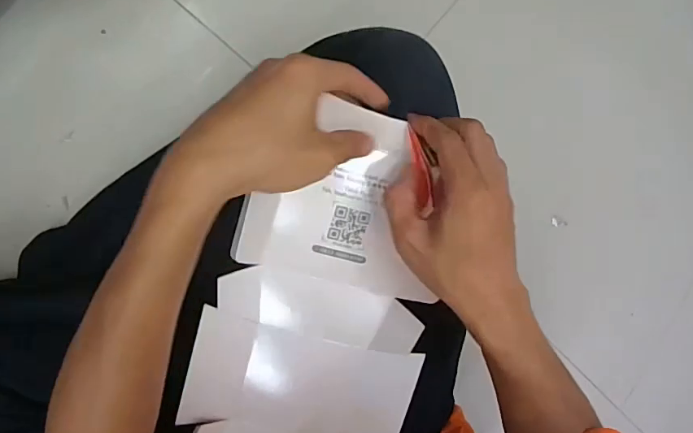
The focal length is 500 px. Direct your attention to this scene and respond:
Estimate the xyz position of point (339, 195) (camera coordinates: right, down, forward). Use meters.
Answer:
(-0.005, -0.015, 0.363)

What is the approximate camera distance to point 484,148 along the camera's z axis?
1.045ft

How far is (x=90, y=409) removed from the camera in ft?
0.783

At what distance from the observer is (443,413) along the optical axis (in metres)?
0.443

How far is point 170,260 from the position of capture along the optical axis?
0.795 feet

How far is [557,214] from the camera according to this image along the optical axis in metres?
0.624

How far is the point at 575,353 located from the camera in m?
0.625

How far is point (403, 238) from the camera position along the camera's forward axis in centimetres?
31.5

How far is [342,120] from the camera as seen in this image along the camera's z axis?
34.9 centimetres

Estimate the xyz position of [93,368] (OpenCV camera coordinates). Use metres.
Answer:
(-0.135, 0.087, 0.238)

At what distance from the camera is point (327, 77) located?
29.1 cm

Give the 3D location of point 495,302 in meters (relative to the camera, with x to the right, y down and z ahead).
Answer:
(0.094, 0.056, 0.304)
